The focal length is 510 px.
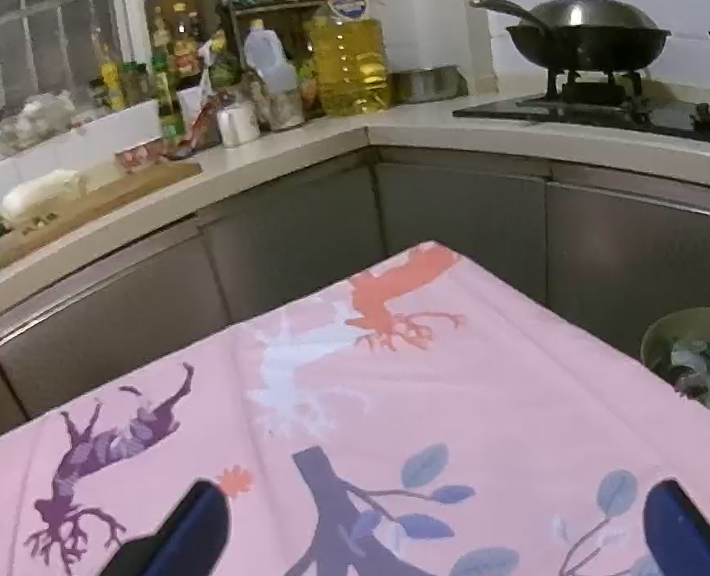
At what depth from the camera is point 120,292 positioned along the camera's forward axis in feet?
2.353

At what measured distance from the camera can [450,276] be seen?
556mm

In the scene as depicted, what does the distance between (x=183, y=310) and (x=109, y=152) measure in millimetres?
565

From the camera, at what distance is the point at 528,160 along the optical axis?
0.730 m

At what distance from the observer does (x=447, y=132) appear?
813 millimetres

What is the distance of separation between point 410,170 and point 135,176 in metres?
0.533

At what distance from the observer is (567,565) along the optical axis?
0.797 ft

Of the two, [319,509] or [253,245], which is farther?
[253,245]

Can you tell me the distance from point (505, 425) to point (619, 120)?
0.555 meters

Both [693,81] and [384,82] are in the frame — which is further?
[384,82]

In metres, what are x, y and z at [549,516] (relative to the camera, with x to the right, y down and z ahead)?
(0.118, 0.141, 0.275)

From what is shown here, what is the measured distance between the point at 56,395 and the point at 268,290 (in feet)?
1.353

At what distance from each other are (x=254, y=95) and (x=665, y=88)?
92.5 centimetres

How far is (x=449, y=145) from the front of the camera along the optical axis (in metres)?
0.820

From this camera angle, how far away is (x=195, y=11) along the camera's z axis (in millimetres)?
1190

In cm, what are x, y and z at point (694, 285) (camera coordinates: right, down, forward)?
(45.9, -1.6, 58.3)

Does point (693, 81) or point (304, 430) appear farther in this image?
point (693, 81)

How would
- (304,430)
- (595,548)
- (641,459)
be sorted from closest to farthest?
(595,548), (641,459), (304,430)

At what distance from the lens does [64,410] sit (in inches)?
19.56

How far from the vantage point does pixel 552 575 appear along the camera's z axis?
240mm

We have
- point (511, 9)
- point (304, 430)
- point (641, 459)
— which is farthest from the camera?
point (511, 9)

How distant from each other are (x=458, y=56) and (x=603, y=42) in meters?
0.585

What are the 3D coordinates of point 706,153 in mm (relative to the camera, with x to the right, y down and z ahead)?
(417, -181, 499)
